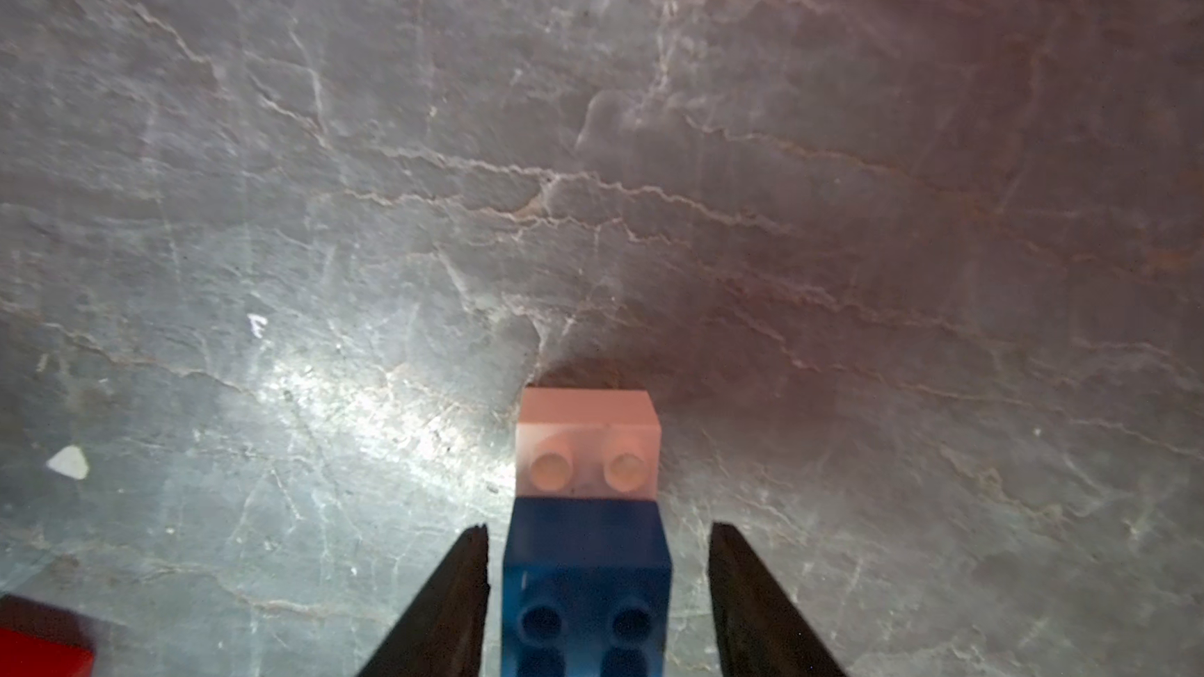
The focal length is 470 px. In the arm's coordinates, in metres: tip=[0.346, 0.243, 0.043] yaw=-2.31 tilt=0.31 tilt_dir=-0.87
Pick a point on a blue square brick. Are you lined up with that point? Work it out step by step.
Blue square brick: pixel (584, 553)
Going straight down, the gripper lands at: (595, 559)
Offset right in the image ≈ -0.002 m
Offset up in the image ≈ 0.005 m
Image right, in the arm's axes = (cos(yaw), sin(yaw)) = (cos(-2.31), sin(-2.31)) = (-0.674, -0.739)
Image up, in the arm's axes = (-sin(yaw), cos(yaw)) = (0.739, -0.674)
Move = offset right × image right + offset up × image up = -0.002 × (-0.674, -0.739) + 0.005 × (0.739, -0.674) = (0.005, -0.002) m
Goal = tip + move = (0.346, 0.243) + (0.005, -0.002) = (0.351, 0.241) m
Distance to move = √(0.005² + (-0.002)²) = 0.005 m
Lined up (within 0.02 m)? 0.005 < 0.02, so yes
